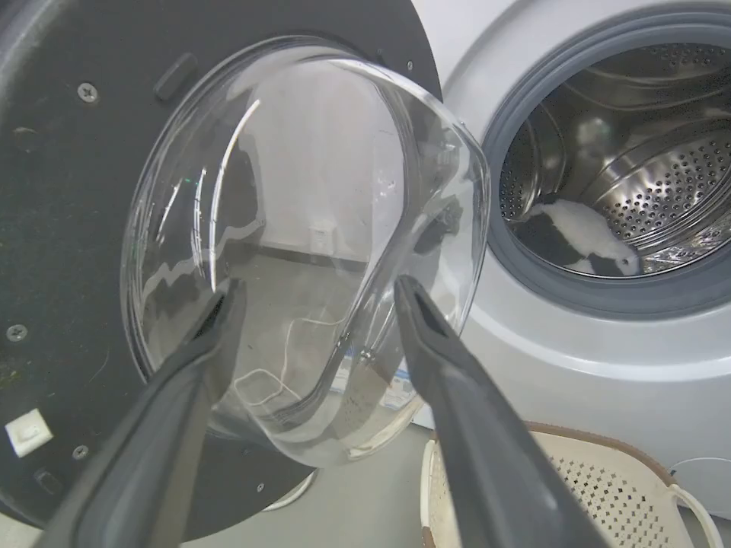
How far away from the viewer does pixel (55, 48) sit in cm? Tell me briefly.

Along the camera's viewing axis, pixel (55, 48) is 13.0 cm out.

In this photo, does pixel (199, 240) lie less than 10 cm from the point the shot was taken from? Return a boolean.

false

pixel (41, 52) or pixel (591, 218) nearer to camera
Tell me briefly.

Between pixel (41, 52) and pixel (591, 218), the one closer to the camera is pixel (41, 52).

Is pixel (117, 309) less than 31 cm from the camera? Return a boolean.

true

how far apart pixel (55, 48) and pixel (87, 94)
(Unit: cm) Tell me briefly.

Pixel (55, 48) and pixel (87, 94) sit about 2.0 cm from each other.

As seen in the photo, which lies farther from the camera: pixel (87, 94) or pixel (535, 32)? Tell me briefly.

Between pixel (87, 94) and pixel (535, 32), the greater distance from the camera belongs to pixel (535, 32).

